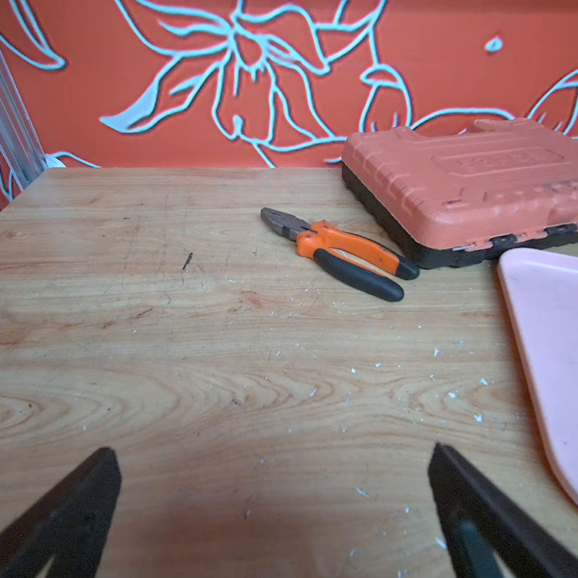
The in-plane displacement between the gripper axis and the orange case @ [503, 190] amounts to 8.1 inches to the right and 1.0 inches up.
To grasp the pliers @ [334, 255], the jaws have to slide right.
In the gripper's forward direction, the gap from the tips to the pliers @ [334, 255] measures 8.0 inches.
In the pointing direction, the distance still to close between the jaws and the orange case @ [503, 190] is 8.9 inches.
